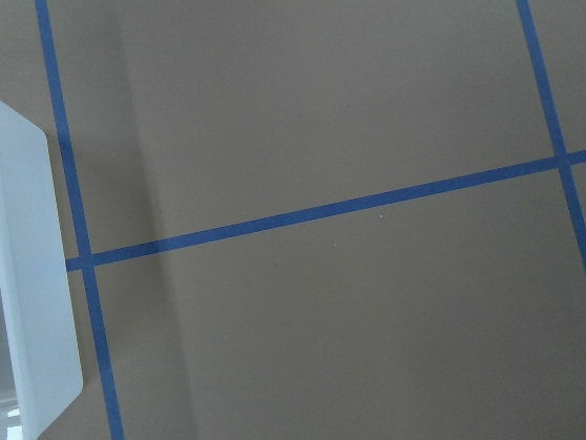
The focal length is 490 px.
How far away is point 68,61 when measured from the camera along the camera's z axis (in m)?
0.406

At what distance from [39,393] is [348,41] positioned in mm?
350

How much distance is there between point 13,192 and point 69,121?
3.99 inches

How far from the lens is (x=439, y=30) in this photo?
41.2 centimetres

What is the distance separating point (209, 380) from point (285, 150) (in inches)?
7.73

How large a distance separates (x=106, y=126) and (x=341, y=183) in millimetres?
201

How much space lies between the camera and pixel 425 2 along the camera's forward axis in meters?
0.413

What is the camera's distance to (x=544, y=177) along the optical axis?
0.406 metres

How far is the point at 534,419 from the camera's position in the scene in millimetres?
396

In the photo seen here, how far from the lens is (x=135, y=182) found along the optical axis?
402 millimetres

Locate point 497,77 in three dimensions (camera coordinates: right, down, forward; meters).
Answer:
(0.171, -0.120, 0.410)

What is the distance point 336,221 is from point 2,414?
30.9cm

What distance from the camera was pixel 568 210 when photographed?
40.5cm

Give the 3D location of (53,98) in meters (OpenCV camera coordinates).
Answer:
(-0.201, -0.102, 0.405)

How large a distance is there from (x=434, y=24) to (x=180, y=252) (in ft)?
0.939

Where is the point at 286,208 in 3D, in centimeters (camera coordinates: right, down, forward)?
(-0.6, -1.0, 40.2)

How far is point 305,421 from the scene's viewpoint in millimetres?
393

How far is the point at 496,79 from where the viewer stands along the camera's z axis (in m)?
0.410
